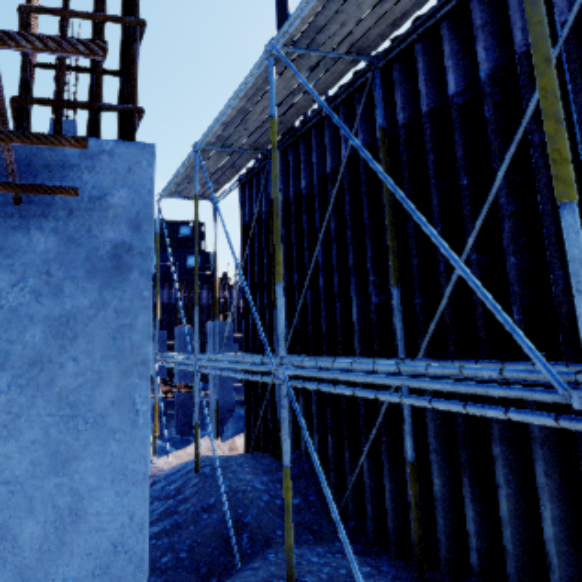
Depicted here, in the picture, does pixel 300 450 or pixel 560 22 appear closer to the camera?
pixel 560 22

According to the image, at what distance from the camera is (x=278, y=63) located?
7.82 metres

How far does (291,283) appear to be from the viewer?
1101cm

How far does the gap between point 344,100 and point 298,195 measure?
2.21m

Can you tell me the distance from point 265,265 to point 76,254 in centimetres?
1001

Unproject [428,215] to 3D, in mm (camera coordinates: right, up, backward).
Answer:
(1582, 955, -7337)

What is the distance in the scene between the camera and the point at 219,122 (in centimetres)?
936

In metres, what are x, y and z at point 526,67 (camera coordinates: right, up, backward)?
(2.16, 2.13, -5.69)

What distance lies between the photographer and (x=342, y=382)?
9116 millimetres

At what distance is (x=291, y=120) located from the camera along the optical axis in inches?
391

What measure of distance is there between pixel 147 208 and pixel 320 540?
7290 mm

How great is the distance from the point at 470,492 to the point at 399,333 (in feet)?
5.74

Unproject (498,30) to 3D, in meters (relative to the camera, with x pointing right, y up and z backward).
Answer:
(2.09, 2.70, -6.12)

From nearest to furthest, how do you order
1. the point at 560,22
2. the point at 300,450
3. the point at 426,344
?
the point at 560,22 → the point at 426,344 → the point at 300,450

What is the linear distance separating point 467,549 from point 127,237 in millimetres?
6080

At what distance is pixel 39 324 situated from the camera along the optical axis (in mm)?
1967

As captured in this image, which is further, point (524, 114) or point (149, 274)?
point (524, 114)

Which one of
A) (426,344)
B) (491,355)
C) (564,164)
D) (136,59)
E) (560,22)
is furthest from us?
(426,344)

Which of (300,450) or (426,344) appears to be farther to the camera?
(300,450)

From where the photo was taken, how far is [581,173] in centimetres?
543

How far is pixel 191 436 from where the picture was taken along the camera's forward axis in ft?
72.5

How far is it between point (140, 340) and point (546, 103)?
2.57m

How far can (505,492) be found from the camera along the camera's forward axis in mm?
6261
